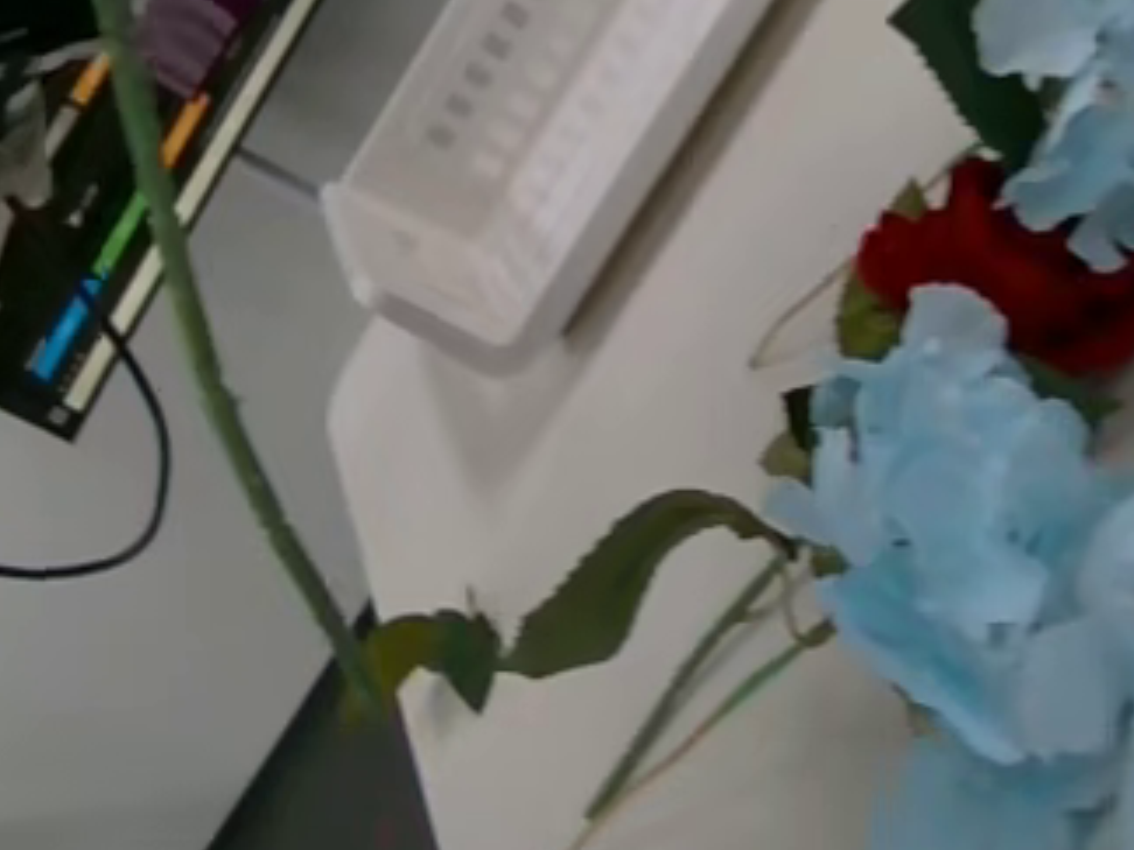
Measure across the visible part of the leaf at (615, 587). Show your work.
Actual size ≈ 8.5 cm
Edges: (507, 656), (744, 507)
Size in the image = √((744 - 507)² + (656 - 507)²) = 280 px
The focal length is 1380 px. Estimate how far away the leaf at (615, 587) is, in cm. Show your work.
Distance from the camera = focal length · actual size / size in the image = 1380 · 8.5 / 280 = 41.9 cm
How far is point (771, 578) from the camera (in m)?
0.514
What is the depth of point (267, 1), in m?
2.211
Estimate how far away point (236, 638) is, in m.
2.854
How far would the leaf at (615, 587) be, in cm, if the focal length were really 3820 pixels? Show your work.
Distance from the camera = focal length · actual size / size in the image = 3820 · 8.5 / 280 = 116.0 cm
